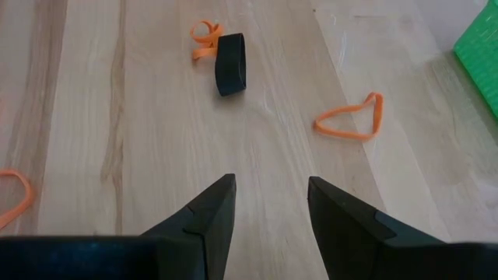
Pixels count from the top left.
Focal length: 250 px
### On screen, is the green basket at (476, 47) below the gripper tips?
no

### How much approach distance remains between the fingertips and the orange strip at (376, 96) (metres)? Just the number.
0.139

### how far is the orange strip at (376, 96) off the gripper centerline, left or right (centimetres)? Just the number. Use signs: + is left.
-10.6

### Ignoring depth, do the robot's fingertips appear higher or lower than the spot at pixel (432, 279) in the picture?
higher

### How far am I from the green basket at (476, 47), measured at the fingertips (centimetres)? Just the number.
28.5

